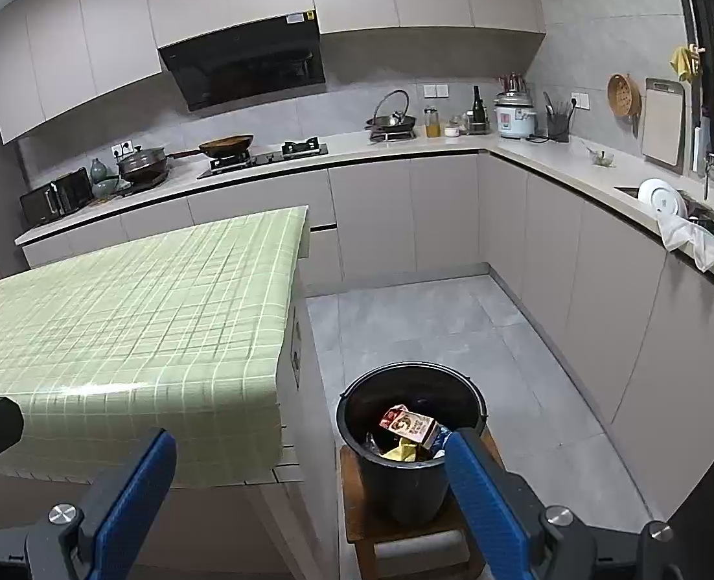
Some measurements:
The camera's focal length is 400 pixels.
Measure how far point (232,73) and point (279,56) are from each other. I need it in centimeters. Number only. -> 31.3
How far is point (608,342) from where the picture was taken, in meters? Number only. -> 1.208
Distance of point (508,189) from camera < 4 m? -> yes
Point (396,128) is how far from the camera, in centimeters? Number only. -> 228.9
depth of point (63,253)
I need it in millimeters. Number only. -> 2070
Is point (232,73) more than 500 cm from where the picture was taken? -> no
